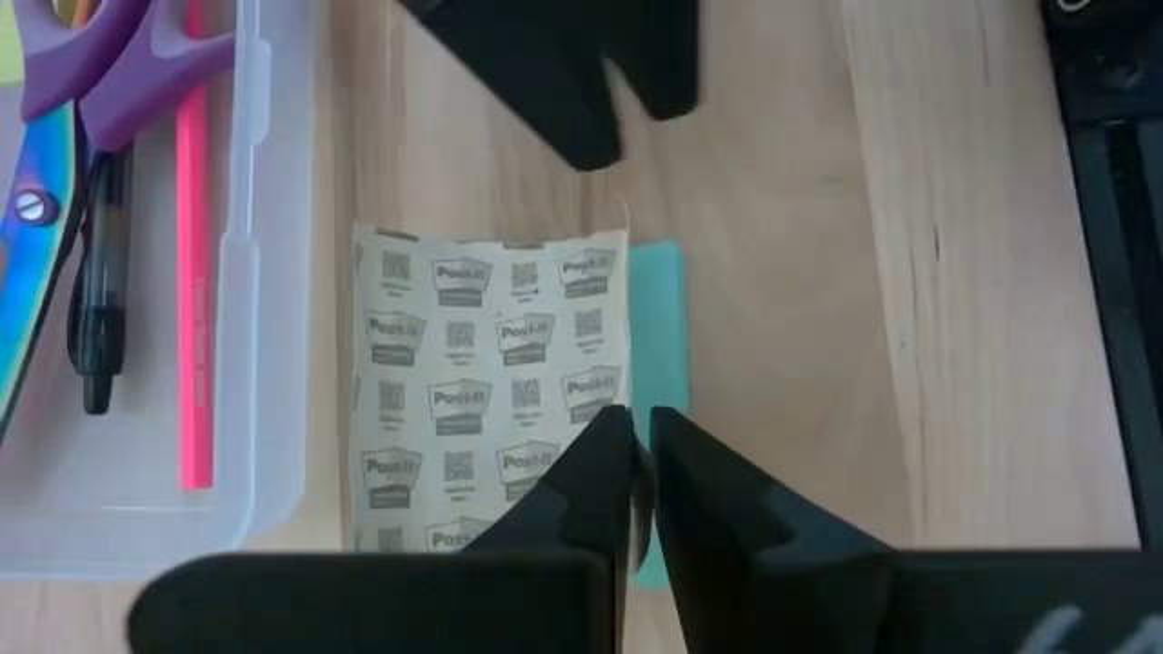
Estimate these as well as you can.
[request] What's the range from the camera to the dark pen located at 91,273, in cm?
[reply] 16.2
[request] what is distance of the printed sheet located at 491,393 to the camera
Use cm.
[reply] 14.1
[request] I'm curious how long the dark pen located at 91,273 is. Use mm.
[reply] 72
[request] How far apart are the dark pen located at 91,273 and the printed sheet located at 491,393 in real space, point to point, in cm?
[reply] 12.0
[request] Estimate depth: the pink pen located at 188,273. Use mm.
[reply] 162
